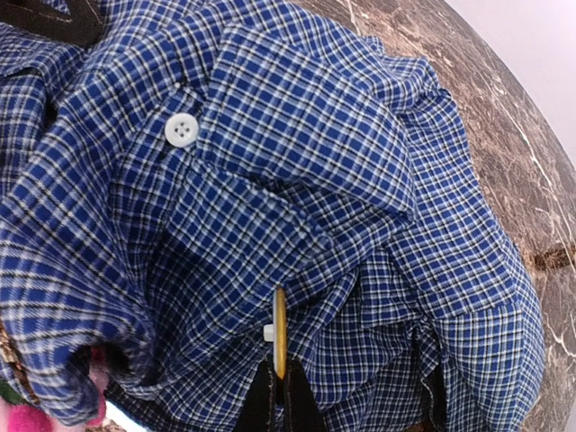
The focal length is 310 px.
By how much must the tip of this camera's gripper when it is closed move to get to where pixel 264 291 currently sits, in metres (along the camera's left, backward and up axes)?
(0.006, -0.019, 0.024)

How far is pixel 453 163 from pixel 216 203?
0.119 m

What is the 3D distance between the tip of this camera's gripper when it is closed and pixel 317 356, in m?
0.040

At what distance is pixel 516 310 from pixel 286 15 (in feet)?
0.536

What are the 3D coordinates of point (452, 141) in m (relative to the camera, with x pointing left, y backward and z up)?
(-0.090, -0.141, 0.039)

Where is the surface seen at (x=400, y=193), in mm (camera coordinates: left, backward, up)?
(-50, -121, 9)

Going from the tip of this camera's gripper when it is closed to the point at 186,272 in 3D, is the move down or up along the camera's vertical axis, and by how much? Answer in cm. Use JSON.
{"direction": "up", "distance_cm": 3.0}

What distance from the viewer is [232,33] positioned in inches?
3.80

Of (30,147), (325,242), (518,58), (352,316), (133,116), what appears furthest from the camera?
(518,58)

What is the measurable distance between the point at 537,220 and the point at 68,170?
15.81 inches

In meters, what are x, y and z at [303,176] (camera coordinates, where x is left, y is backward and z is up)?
(-0.009, -0.111, 0.015)

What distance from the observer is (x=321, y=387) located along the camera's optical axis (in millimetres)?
122

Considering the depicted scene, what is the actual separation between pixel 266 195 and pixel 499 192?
25.5cm

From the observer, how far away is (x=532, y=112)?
0.336 meters

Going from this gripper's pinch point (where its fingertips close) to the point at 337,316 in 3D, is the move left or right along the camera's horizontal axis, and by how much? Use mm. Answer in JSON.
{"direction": "right", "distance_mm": 27}

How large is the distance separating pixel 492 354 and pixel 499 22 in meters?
0.461

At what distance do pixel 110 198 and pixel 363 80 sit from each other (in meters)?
0.105

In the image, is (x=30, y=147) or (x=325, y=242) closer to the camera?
(x=30, y=147)

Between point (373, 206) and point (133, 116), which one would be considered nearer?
point (133, 116)

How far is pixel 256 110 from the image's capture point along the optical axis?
0.104 meters

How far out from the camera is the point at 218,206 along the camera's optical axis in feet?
0.362

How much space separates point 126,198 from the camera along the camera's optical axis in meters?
0.097

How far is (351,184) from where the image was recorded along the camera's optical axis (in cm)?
11.3

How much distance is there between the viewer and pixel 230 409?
0.373 ft

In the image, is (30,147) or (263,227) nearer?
(30,147)

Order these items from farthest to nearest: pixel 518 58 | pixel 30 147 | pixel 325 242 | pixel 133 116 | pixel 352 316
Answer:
pixel 518 58, pixel 352 316, pixel 325 242, pixel 133 116, pixel 30 147

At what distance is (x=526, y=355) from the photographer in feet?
0.379
